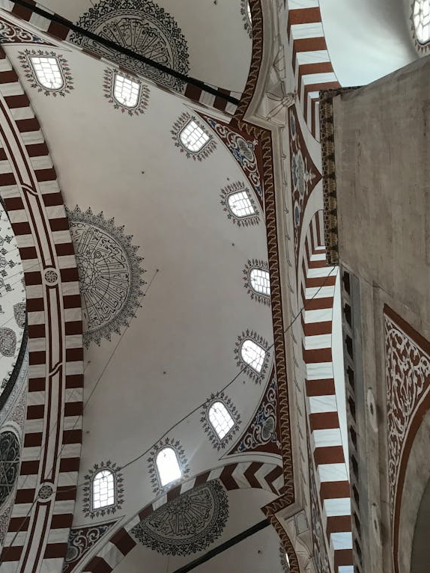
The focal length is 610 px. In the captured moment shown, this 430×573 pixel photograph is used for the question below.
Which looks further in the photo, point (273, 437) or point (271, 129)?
point (273, 437)

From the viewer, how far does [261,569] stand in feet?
31.7

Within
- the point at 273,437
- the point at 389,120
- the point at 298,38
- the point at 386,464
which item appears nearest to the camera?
the point at 389,120

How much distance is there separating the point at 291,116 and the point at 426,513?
3844 millimetres

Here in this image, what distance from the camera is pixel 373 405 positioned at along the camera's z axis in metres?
3.57

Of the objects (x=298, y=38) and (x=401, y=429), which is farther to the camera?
(x=298, y=38)

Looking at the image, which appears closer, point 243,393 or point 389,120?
point 389,120

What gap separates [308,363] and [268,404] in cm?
168

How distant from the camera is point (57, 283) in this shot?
31.2 ft

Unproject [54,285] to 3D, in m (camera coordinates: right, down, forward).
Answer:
(-2.53, -0.02, 9.51)

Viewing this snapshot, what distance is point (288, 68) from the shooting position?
5.47 m

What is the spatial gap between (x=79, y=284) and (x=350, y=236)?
672cm

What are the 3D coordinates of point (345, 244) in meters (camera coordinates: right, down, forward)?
(0.78, -0.25, 3.68)

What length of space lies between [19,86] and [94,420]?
200 inches

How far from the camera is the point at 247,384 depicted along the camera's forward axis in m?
8.32

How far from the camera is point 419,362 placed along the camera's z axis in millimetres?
2829

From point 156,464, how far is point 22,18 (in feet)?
20.5

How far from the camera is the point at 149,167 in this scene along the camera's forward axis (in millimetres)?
8789

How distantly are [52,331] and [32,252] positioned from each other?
1.31 metres

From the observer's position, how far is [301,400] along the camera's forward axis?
6.62 m

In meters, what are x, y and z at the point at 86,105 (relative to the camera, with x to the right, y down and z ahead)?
(-1.77, -2.48, 8.34)

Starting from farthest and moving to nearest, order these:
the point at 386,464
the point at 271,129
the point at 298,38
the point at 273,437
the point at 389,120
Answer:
the point at 273,437, the point at 271,129, the point at 298,38, the point at 386,464, the point at 389,120

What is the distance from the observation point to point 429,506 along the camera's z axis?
2.99m
